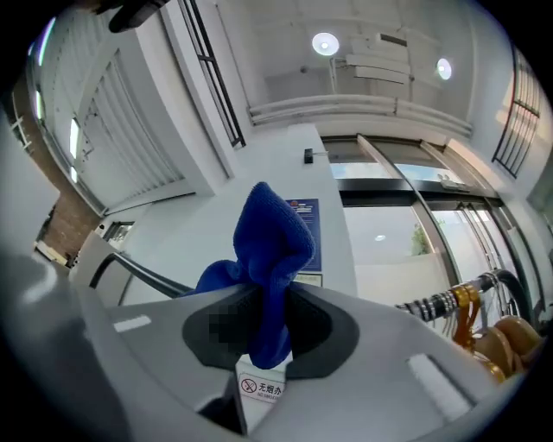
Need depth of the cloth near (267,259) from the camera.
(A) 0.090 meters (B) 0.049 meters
A

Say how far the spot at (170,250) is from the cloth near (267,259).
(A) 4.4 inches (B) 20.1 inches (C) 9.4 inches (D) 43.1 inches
D

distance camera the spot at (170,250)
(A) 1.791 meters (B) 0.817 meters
B

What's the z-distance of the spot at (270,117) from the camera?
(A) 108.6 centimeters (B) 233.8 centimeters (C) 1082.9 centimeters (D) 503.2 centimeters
B

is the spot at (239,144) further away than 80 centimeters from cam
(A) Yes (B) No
A

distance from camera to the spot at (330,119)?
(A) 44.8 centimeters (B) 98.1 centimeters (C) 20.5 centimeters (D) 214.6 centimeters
D

